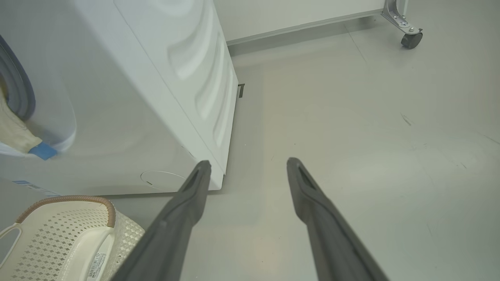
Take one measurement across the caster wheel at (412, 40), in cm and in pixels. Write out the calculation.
True size ~ 6.2 cm
Edge pixels: (401, 42), (420, 40)
Size in pixels = sqrt((420 - 401)**2 + (42 - 40)**2) = 19 px
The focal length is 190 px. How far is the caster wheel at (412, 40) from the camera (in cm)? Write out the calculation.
Distance = focal length * true size / size in pixels = 190 * 6.2 / 19 = 62.0 cm
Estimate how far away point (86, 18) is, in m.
0.174
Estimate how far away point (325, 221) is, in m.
0.070
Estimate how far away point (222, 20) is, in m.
0.745
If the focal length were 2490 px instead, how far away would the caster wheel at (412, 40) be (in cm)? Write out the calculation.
Distance = focal length * true size / size in pixels = 2490 * 6.2 / 19 = 812.5 cm
